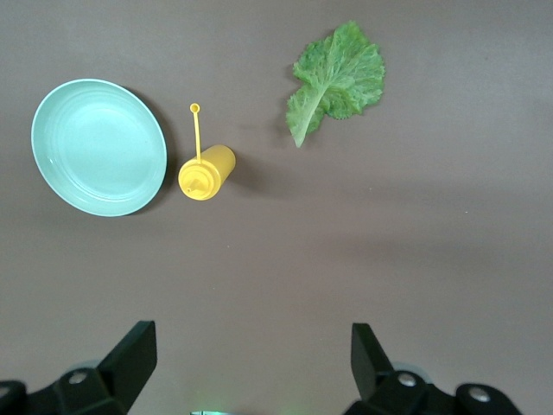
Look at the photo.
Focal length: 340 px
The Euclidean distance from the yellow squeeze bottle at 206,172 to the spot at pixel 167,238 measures 0.23 metres.
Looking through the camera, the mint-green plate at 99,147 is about 0.50 metres away.
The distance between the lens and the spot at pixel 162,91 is 0.48 metres.
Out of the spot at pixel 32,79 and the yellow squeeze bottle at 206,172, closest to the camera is the yellow squeeze bottle at 206,172.
